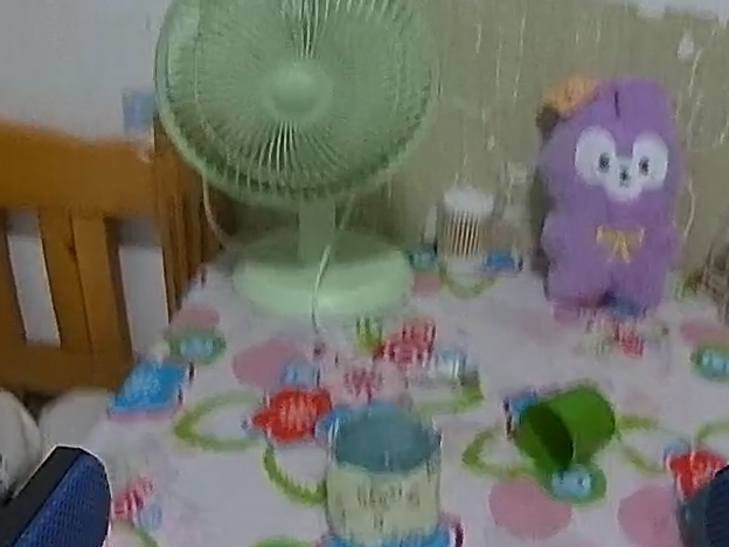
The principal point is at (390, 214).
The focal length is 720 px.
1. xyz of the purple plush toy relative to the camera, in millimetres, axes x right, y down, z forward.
(197, -85, 647)
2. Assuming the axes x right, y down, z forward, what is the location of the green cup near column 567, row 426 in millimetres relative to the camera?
(112, 119, 465)
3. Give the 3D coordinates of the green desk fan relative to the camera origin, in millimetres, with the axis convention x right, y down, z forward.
(-76, -136, 495)
